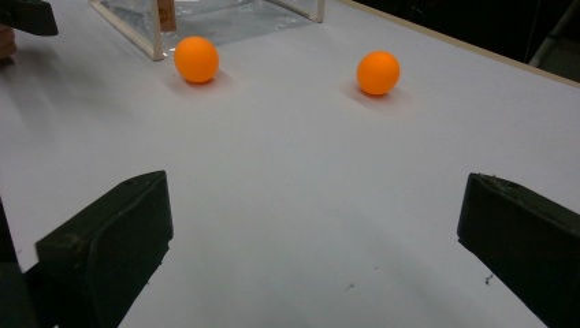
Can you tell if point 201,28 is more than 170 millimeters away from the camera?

Yes.

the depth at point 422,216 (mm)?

It's roughly 189 millimeters from the lens.

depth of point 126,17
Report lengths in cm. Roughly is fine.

It's about 38 centimeters away.

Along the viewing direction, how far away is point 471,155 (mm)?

Roughly 239 millimeters.

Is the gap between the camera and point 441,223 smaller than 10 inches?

Yes.

